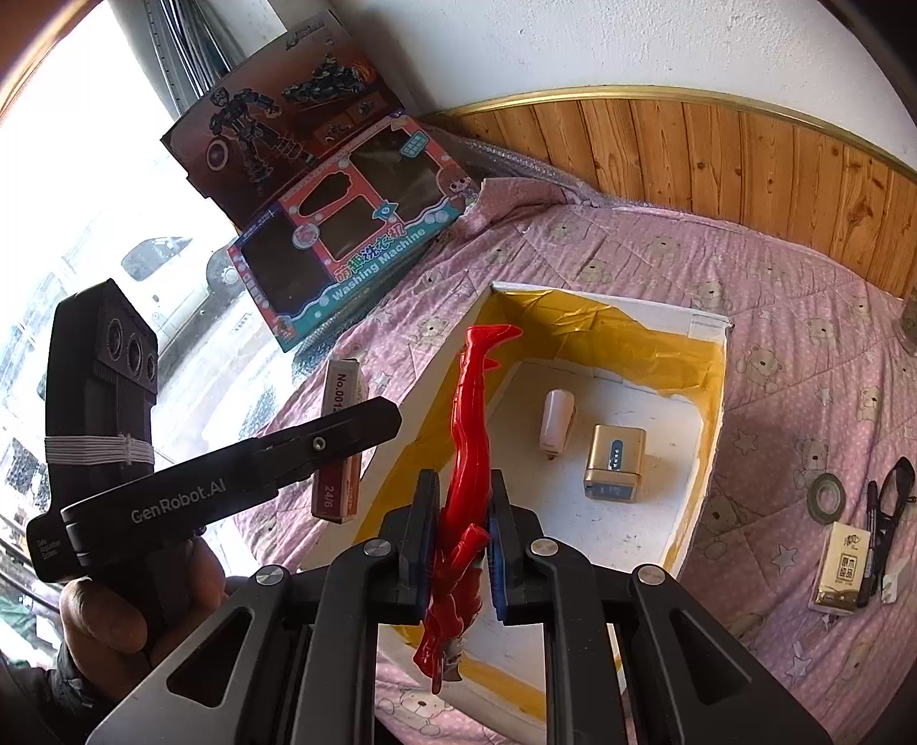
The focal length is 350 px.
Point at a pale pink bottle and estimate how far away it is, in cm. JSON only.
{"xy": [557, 427], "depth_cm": 31.2}
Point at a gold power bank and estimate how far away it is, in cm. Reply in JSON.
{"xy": [615, 463], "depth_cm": 25.5}
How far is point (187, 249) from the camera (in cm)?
317.4
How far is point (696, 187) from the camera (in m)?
0.417
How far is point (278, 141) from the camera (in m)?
0.521
